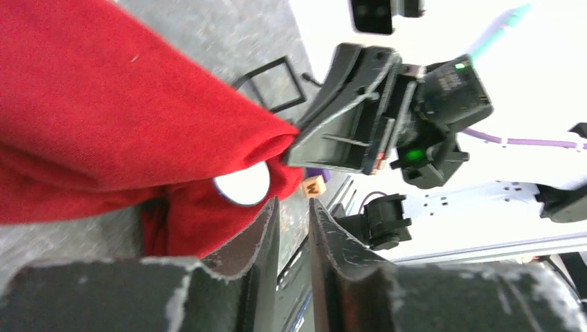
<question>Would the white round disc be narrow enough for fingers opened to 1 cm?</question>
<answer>nope</answer>
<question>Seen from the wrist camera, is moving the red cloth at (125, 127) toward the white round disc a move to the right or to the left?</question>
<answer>right</answer>
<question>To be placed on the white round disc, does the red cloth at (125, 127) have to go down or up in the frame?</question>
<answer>down</answer>
